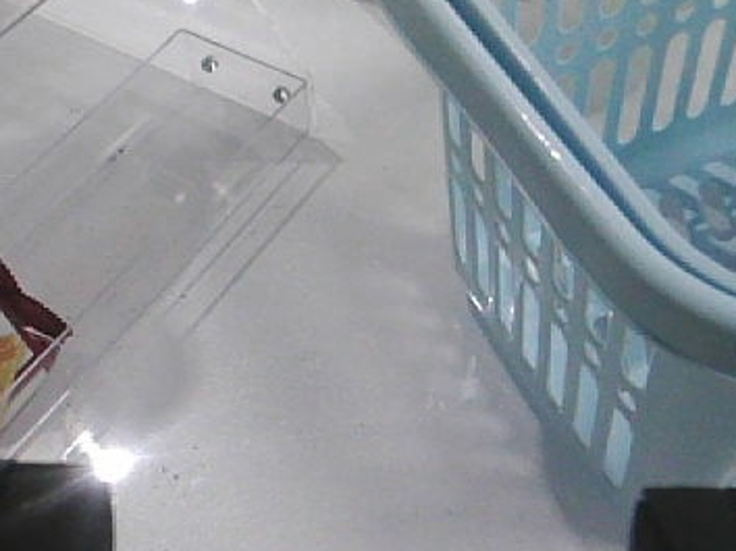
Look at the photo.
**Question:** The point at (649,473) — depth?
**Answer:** It's about 33.9 cm away.

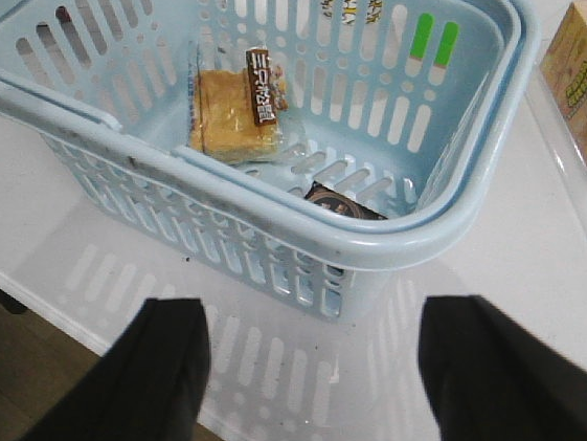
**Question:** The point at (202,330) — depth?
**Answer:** It's about 10.7 cm away.

